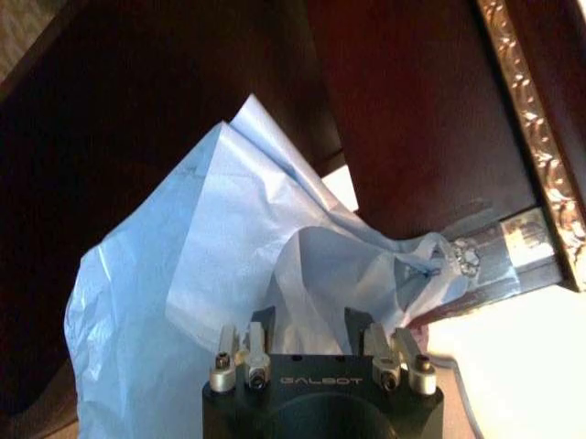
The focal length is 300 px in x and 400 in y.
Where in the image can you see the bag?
[229, 274]

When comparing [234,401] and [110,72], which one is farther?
[110,72]

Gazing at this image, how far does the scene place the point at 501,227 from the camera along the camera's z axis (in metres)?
0.26

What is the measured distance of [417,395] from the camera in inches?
4.85

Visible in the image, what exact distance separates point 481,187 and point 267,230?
0.20 meters

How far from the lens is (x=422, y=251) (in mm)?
239

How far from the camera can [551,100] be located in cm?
24.8

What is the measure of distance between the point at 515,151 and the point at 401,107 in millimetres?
102

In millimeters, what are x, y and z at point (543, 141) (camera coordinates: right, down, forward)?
(202, -50, 243)

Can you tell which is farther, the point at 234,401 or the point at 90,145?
the point at 90,145

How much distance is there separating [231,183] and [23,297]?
1.400 feet

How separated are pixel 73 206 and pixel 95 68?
15.0cm

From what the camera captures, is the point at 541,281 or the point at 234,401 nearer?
the point at 234,401

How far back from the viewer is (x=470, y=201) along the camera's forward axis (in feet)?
0.90

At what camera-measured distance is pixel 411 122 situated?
0.29 meters

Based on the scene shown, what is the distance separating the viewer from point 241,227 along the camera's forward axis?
238 millimetres

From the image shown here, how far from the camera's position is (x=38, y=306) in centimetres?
44.0

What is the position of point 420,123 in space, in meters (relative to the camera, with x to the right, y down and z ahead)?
(0.120, -0.072, 0.290)
